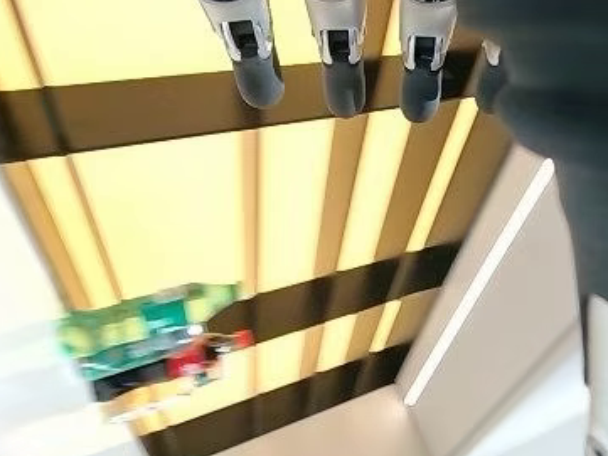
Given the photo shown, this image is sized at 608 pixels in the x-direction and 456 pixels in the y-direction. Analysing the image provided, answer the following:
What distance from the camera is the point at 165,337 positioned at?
2.462 ft

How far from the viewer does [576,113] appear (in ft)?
0.190

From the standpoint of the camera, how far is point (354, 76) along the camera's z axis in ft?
0.599

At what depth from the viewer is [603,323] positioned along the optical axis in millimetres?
71

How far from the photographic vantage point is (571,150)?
0.198 ft

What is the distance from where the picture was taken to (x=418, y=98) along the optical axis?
18.8cm
